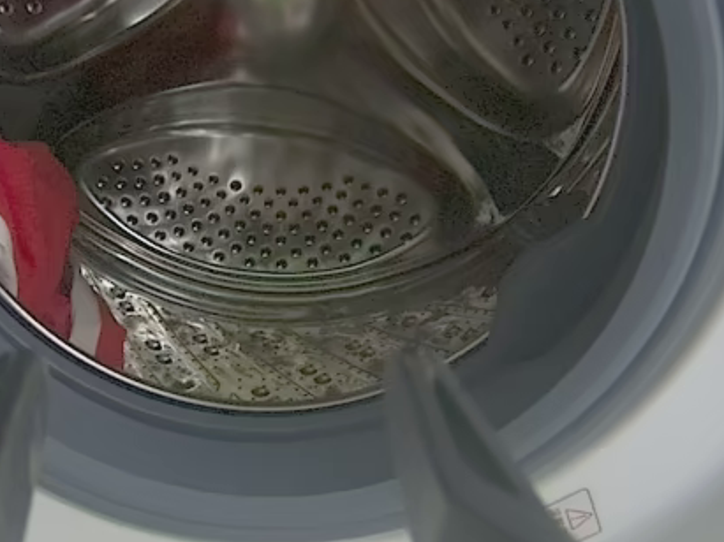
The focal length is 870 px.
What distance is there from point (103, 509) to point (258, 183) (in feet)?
1.323

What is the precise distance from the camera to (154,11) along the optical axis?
25.85 inches

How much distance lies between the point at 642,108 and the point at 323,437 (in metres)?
0.200

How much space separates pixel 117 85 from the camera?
0.688 m

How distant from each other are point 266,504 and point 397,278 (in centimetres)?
40.8

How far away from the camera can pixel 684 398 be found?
0.360m

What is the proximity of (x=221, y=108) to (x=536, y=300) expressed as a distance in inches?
15.17

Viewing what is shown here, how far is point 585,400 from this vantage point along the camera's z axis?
35.8 centimetres

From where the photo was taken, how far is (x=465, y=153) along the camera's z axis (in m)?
0.720

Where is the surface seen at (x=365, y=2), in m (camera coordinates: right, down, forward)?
(-0.001, -0.196, 0.658)

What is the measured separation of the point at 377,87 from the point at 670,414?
1.320ft

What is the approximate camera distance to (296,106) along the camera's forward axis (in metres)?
0.703

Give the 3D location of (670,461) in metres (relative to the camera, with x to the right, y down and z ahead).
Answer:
(0.123, 0.078, 0.373)

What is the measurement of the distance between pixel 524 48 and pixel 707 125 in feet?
1.197

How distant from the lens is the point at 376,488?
0.377 m

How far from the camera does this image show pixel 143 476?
37.5 cm

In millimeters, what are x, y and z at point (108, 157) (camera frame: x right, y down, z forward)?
(-213, -96, 715)

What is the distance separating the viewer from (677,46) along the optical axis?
300 millimetres
